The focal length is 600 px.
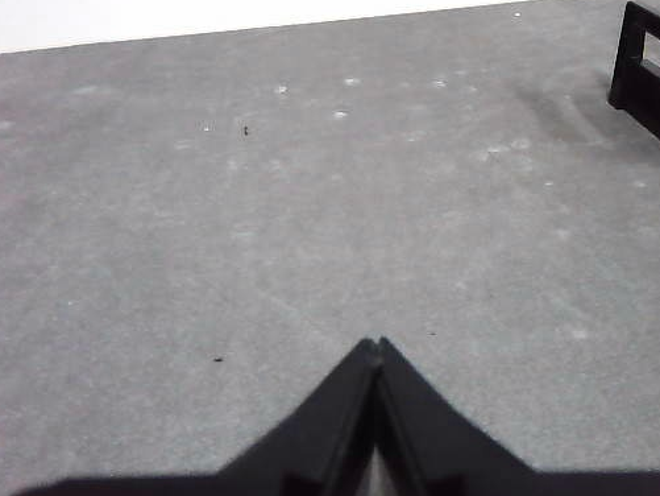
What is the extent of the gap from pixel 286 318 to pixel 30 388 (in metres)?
0.115

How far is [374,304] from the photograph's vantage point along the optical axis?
29.8 cm

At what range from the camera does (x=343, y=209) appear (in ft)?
1.219

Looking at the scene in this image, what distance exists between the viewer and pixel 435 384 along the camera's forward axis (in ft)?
0.829

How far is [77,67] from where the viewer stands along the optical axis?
641mm

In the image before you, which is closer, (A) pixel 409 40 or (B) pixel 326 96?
(B) pixel 326 96

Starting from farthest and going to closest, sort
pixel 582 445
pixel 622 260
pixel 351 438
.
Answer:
pixel 622 260, pixel 582 445, pixel 351 438

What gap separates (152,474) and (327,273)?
0.130m

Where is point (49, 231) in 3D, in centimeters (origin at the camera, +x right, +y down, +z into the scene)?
(-17.1, -1.0, 38.2)

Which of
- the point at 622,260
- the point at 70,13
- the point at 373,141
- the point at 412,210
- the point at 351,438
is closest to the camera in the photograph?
the point at 351,438

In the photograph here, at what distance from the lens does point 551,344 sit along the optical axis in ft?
0.864

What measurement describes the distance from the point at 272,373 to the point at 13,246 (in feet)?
0.661

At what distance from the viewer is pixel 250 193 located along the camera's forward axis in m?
0.398

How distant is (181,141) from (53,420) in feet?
0.853

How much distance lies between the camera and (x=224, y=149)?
0.453 metres

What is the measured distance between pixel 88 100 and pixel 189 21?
199mm

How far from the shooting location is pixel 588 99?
1.530 ft

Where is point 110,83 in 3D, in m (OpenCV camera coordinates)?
(-0.211, -0.158, 0.593)

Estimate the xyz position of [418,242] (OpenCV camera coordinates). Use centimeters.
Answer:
(5.0, -0.3, 33.5)

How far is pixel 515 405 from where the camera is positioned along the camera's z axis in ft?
0.787

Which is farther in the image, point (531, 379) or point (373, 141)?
point (373, 141)

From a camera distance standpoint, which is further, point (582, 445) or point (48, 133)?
point (48, 133)

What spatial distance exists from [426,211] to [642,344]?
0.476 ft
